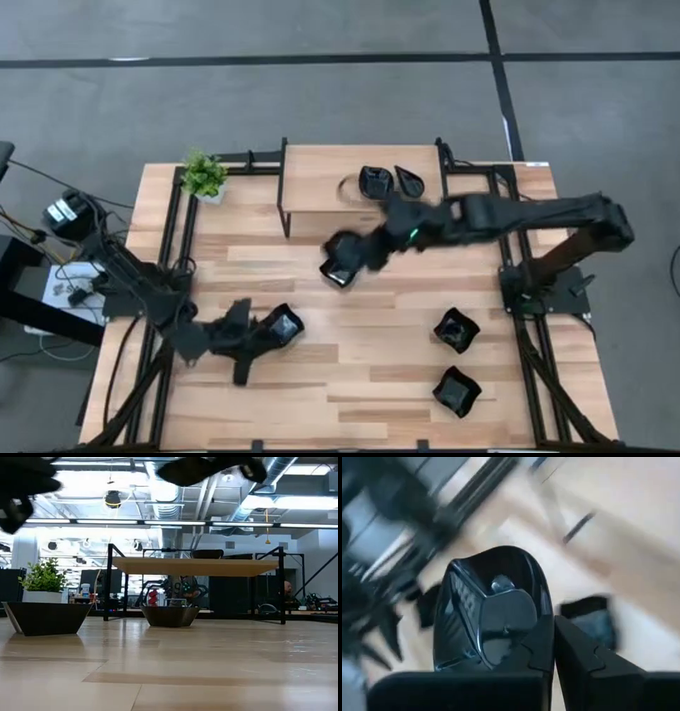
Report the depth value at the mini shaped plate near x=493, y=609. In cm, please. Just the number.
13.2
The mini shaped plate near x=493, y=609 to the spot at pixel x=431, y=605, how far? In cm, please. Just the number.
40.5
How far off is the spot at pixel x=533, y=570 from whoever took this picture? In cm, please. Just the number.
13.0
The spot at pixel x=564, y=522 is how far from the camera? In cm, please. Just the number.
45.4
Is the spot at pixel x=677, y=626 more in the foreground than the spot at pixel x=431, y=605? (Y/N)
Y
